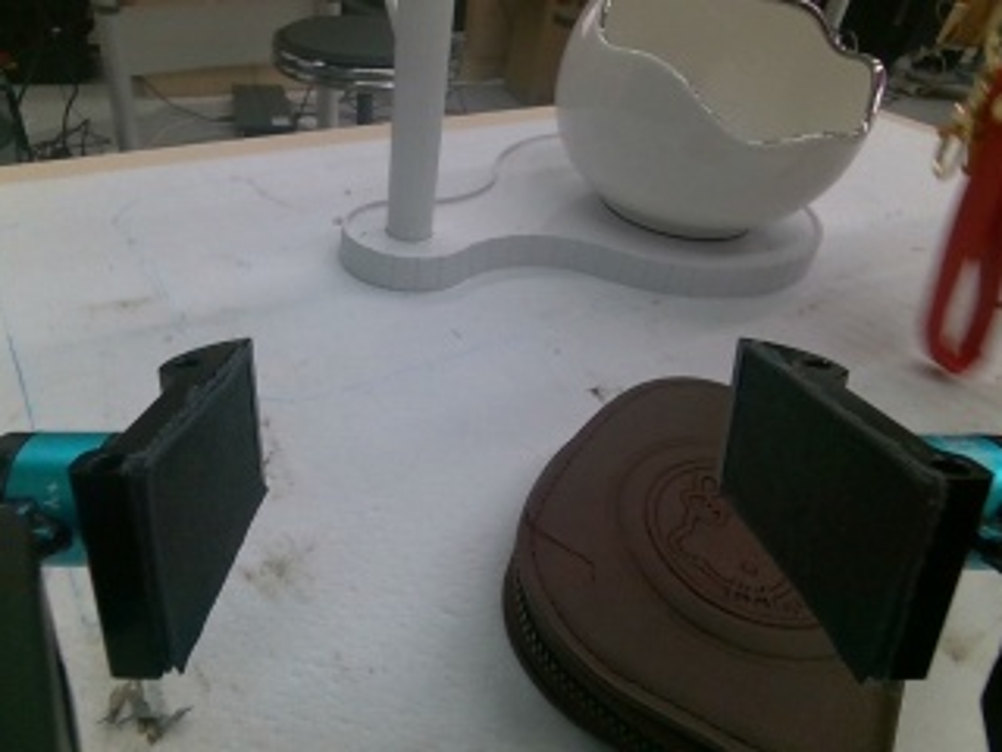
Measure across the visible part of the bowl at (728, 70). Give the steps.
Real size ~ 12.9 cm
Edge pixels: (558, 119), (872, 119)
Apparent size = 872 - 558 = 314 px
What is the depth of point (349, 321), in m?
0.26
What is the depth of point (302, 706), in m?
0.15
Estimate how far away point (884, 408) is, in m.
0.25
